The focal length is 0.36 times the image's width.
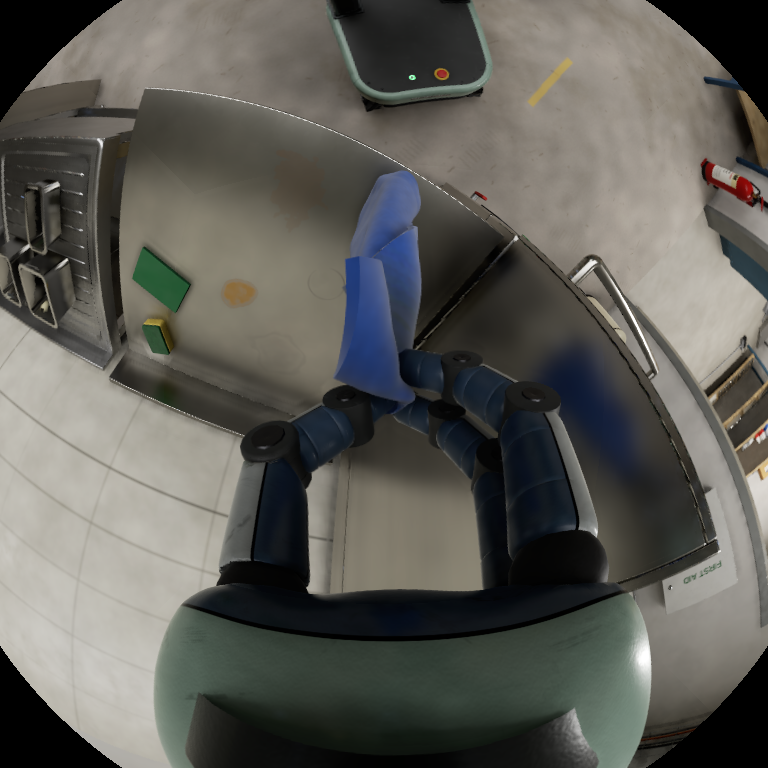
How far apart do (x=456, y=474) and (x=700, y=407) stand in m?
1.50

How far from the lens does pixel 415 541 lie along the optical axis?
0.38 meters

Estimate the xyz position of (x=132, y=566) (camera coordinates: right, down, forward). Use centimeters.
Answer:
(-55.2, 40.0, 34.0)

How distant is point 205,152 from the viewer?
279 mm

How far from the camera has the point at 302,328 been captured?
0.57 meters

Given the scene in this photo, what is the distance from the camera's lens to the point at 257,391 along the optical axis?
728 millimetres

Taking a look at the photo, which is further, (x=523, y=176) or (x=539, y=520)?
(x=523, y=176)

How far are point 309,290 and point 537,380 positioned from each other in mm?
421

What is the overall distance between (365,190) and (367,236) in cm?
25.0

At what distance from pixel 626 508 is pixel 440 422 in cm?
20.5

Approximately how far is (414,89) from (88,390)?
4.378 feet

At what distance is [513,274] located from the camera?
1.297ft

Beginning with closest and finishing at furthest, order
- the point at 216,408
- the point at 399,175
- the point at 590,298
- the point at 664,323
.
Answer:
the point at 399,175 < the point at 216,408 < the point at 590,298 < the point at 664,323

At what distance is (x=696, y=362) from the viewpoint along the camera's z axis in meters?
1.68

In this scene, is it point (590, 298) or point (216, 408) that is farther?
point (590, 298)

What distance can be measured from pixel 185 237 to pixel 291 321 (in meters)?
0.29

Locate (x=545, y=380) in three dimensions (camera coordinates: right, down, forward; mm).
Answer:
(187, -4, 287)

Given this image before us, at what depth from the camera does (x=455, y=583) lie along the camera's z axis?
0.28 m

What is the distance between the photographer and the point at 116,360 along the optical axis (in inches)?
22.10

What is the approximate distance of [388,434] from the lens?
0.59 meters

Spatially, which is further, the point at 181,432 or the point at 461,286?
the point at 181,432

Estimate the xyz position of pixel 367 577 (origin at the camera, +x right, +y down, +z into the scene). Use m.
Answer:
(-0.031, 0.366, 0.443)

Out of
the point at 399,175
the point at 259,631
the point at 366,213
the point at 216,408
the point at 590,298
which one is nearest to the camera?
the point at 259,631
